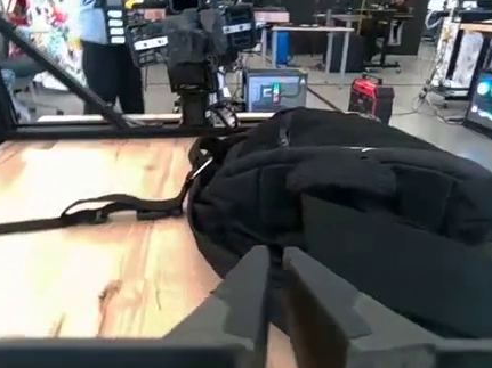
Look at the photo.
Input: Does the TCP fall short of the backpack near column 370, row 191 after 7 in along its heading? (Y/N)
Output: N.
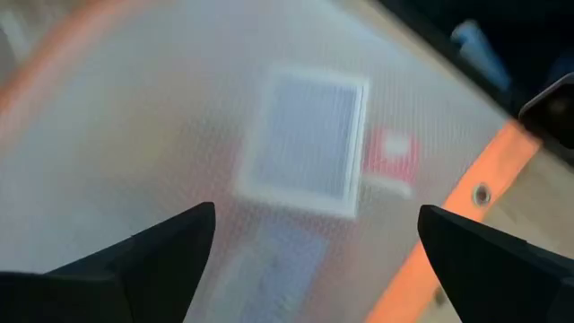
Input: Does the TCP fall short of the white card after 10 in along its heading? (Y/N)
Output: N.
